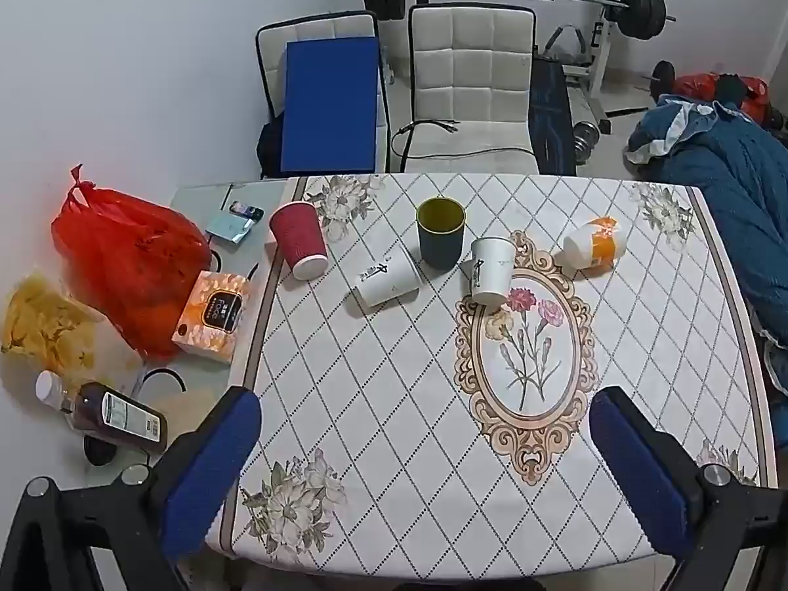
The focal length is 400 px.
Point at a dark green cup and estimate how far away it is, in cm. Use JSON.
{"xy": [440, 233], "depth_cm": 57.6}
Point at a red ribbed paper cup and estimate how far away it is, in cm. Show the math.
Location: (297, 241)
Opposite edges: (288, 203), (313, 279)
Size in pixels = sqrt((313 - 288)^2 + (279 - 203)^2) = 80 px
True size: about 13.6 cm
Distance = focal length * true size / size in pixels = 400 * 13.6 / 80 = 68.0 cm
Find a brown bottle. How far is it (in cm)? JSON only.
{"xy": [112, 413], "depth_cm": 39.9}
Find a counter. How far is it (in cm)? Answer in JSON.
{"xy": [650, 325], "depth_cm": 59.4}
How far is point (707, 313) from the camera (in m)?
0.596
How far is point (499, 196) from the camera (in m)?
0.754
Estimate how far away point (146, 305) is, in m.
0.547
